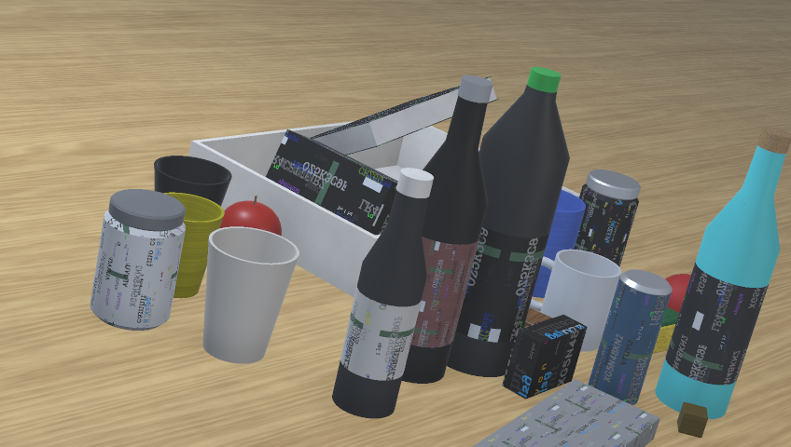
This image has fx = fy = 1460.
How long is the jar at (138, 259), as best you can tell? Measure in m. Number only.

0.13

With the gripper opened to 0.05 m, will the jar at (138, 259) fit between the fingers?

No.

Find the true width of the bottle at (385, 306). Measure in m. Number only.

0.06

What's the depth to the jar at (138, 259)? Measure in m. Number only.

1.37

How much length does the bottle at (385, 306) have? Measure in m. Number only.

0.24

